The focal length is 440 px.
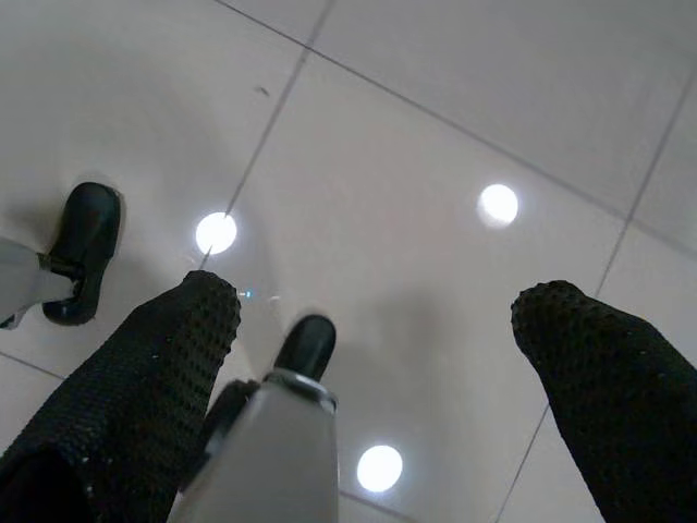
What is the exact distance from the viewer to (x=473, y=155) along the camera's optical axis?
2.087 feet

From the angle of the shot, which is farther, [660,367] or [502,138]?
[502,138]

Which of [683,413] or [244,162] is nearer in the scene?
[683,413]

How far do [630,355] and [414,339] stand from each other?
1.853 ft

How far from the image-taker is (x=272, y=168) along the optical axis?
1.977 feet

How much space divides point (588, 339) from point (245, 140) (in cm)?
57.8

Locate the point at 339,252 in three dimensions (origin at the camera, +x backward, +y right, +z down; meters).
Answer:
(-0.615, -0.010, -0.010)

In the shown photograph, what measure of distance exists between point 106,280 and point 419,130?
1.566 ft

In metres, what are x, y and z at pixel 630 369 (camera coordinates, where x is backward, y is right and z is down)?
(-0.071, 0.046, 0.018)

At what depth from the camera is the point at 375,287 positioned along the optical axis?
2.036 ft

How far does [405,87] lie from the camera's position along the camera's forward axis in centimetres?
62.3

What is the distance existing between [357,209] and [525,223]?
0.250 m

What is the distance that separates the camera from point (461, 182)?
0.634m

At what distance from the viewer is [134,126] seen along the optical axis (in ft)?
1.918

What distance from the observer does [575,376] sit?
0.263 feet

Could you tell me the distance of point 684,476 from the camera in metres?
0.059

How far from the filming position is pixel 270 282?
60.5cm

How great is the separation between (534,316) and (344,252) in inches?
20.72

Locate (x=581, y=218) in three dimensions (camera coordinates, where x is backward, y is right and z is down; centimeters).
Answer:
(-65.6, 35.2, -6.2)

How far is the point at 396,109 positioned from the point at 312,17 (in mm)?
172

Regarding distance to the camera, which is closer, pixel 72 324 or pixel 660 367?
pixel 660 367
